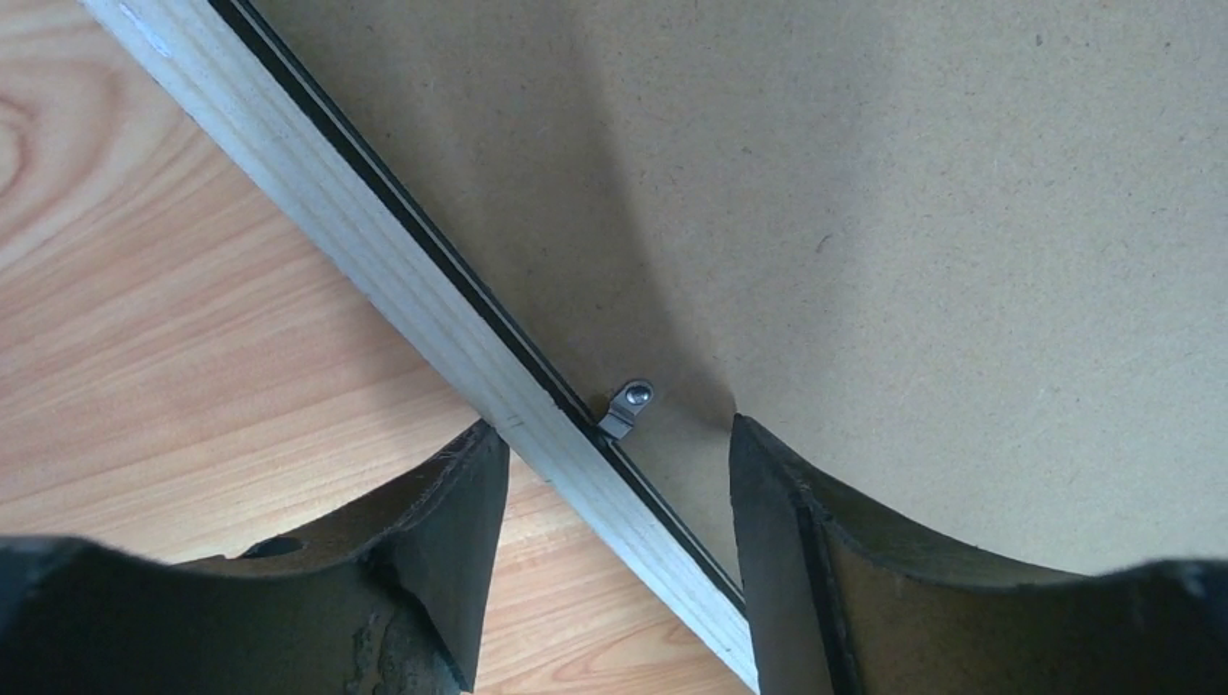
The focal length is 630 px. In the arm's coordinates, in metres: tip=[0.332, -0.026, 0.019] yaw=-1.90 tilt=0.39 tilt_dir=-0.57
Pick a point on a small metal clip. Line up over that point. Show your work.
Small metal clip: at (633, 397)
Where the gripper would land: (619, 427)
Gap right in the picture ≈ 0.003 m
Gap up in the picture ≈ 0.007 m
Picture right, in the arm's axes = (cos(yaw), sin(yaw)) = (cos(-1.90), sin(-1.90)) = (-0.323, -0.946)
Picture up, in the arm's axes = (-sin(yaw), cos(yaw)) = (0.946, -0.323)
Move = gap right * picture right + gap up * picture up = 0.003 * (-0.323, -0.946) + 0.007 * (0.946, -0.323) = (0.006, -0.005) m
Target = tip + move = (0.332, -0.026) + (0.006, -0.005) = (0.338, -0.031) m
Distance to move = sqrt(0.006^2 + (-0.005)^2) = 0.008 m
Lined up before moving (within 0.02 m)? 0.008 < 0.02, so yes
